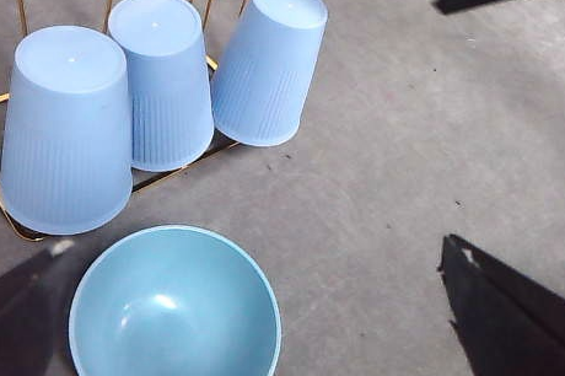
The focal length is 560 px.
**Does dragging the bowl seen at (177, 326) leftward take it away from the middle of the image?**
yes

**Seen from the camera, to align the gripper with the cup, should I move the cup right or left?**
right

**Is the bowl seen at (177, 326) closest to the right or left edge of the photo?**
left

**Would moving the gripper left in the camera's view bring it closer to the cup?**
yes

